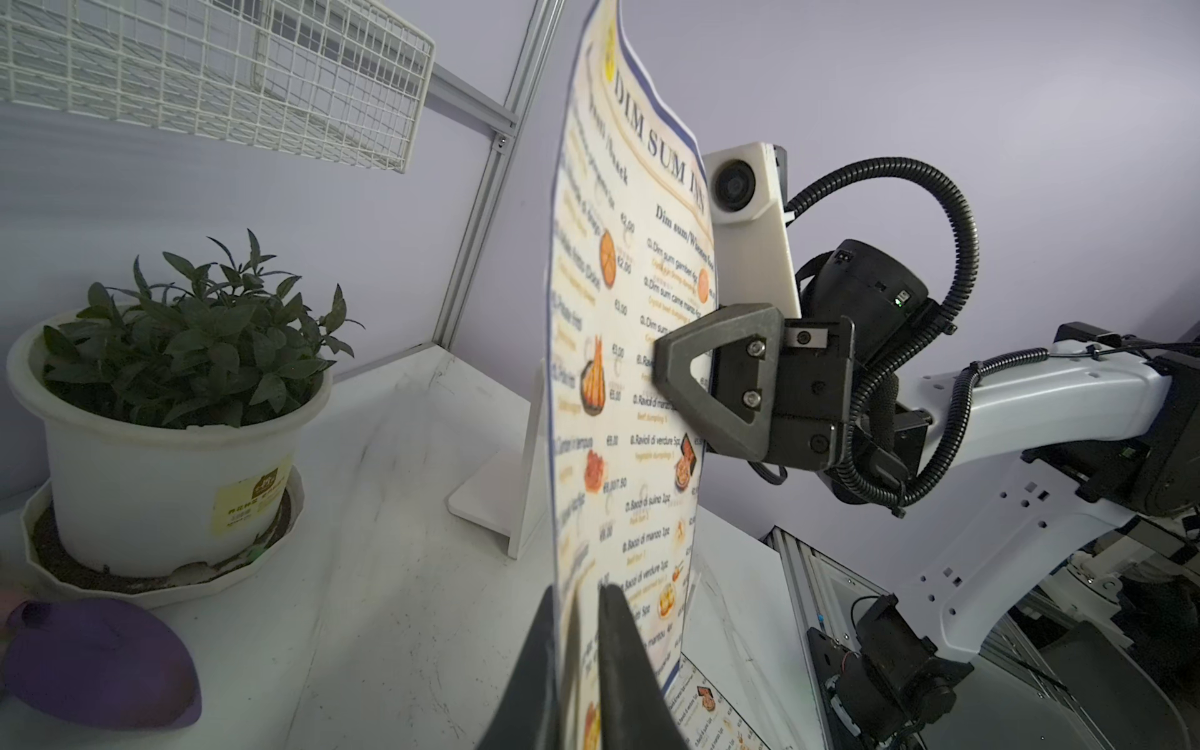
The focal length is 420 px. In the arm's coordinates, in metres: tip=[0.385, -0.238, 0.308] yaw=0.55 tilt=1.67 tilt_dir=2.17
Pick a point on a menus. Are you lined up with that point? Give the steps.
Menus: at (630, 243)
Going straight down, the gripper lands at: (587, 614)
Gap right in the picture: about -0.017 m (measured parallel to the ground, though from here the point appears right of the landing spot)
Gap up in the picture: about 0.064 m
Picture right, in the arm's axes = (cos(yaw), sin(yaw)) = (cos(0.55), sin(0.55)) = (0.853, 0.523)
Picture up, in the arm's axes = (-sin(yaw), cos(yaw)) = (-0.523, 0.853)
Move = gap right * picture right + gap up * picture up = -0.017 * (0.853, 0.523) + 0.064 * (-0.523, 0.853) = (-0.048, 0.046) m
New position = tip + move = (0.385, -0.238) + (-0.048, 0.046) = (0.337, -0.192) m
Length of the move = sqrt((-0.048)^2 + 0.046^2) = 0.066 m
Lined up (within 0.02 m)? 0.066 >= 0.02, so no
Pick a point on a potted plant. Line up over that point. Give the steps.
Potted plant: at (177, 386)
Going straight down, the gripper lands at: (587, 614)
Gap right in the picture: about -0.237 m
Gap up in the picture: about 0.178 m
Picture right, in the arm's axes = (cos(yaw), sin(yaw)) = (cos(0.55), sin(0.55)) = (0.853, 0.523)
Picture up, in the arm's axes = (-sin(yaw), cos(yaw)) = (-0.523, 0.853)
Move = gap right * picture right + gap up * picture up = -0.237 * (0.853, 0.523) + 0.178 * (-0.523, 0.853) = (-0.295, 0.028) m
New position = tip + move = (0.385, -0.238) + (-0.295, 0.028) = (0.090, -0.210) m
Length of the move = sqrt((-0.295)^2 + 0.028^2) = 0.296 m
Lined up already (within 0.02 m)? 0.296 >= 0.02, so no
